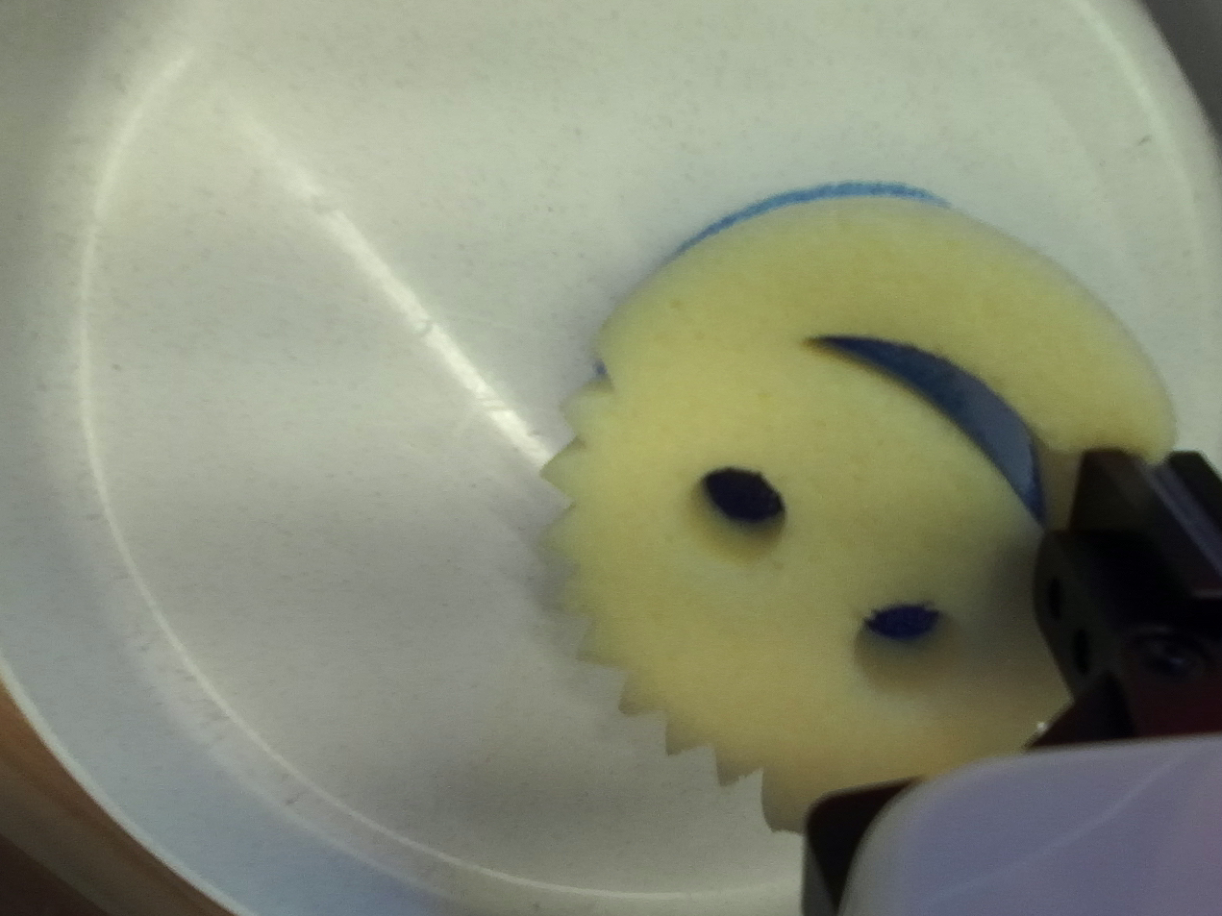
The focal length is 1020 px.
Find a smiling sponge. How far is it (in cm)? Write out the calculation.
Pixel: (796, 532)
Edge pixels: (724, 775), (958, 212)
Apparent size = sqrt((958 - 724)**2 + (775 - 212)**2) = 610 px
Actual size ~ 10.3 cm
Distance from the camera = focal length * actual size / apparent size = 1020 * 10.3 / 610 = 17.2 cm
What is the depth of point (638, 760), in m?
0.221
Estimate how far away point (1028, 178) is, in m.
0.184
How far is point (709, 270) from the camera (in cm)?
14.9
